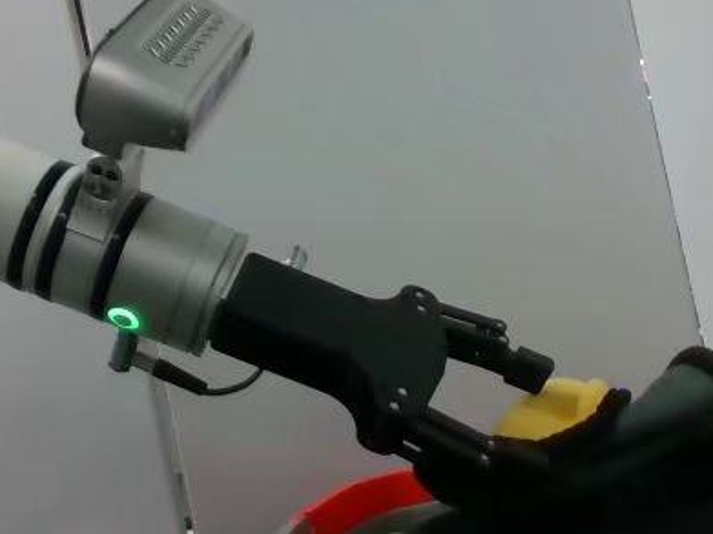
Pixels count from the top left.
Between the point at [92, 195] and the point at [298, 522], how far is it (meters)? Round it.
Around 0.22 meters.
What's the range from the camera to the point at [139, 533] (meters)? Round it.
It's about 0.72 meters away.
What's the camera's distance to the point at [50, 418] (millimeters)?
I'd say 722 millimeters.
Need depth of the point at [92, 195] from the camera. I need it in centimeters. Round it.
I'd say 47 centimeters.
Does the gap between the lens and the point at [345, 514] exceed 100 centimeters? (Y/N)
N
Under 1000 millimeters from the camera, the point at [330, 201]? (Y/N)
Y
